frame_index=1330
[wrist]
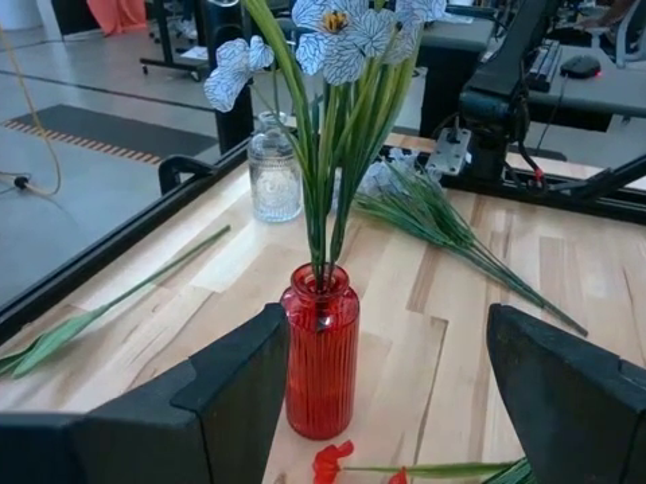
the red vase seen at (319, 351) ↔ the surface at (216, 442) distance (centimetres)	20.6
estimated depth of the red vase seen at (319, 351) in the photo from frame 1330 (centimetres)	26.5
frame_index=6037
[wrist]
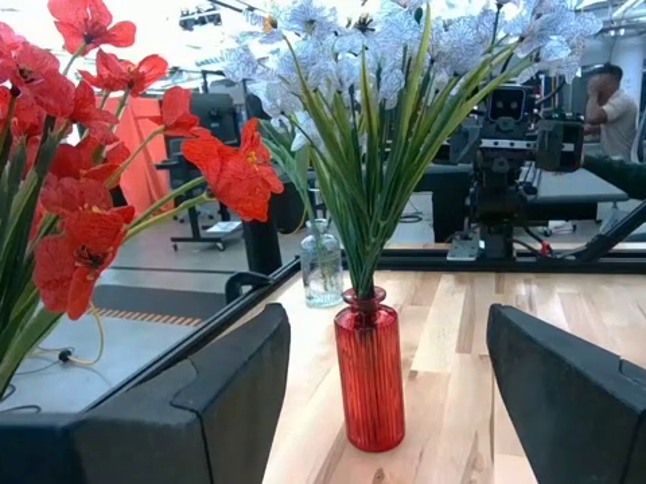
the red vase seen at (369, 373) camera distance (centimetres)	34.9
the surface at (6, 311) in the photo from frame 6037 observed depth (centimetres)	17.7
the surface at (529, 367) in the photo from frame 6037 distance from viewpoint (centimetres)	8.3
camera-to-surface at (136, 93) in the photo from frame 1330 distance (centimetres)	360.9
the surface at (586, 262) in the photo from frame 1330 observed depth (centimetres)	49.2
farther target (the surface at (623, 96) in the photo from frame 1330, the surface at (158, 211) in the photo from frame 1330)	surface at (623, 96) in the photo from frame 1330
